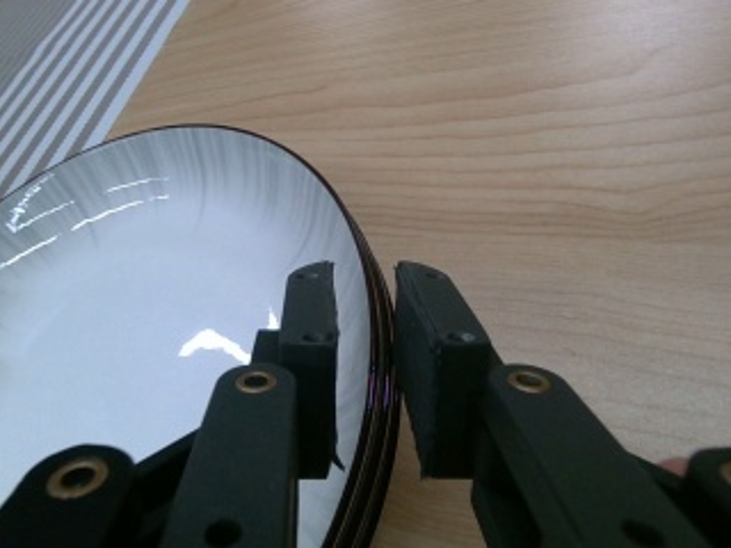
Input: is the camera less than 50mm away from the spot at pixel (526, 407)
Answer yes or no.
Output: No.
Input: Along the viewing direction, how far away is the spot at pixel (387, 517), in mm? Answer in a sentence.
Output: Measured from the camera, the spot at pixel (387, 517) is 132mm away.
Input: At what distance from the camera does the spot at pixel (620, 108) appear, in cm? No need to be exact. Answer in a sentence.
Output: Seen from the camera, the spot at pixel (620, 108) lies at a depth of 18cm.
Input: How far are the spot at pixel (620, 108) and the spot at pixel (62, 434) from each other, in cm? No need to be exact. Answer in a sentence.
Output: distance from the spot at pixel (620, 108) to the spot at pixel (62, 434) is roughly 23cm
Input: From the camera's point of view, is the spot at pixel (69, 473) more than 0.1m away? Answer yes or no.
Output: No.
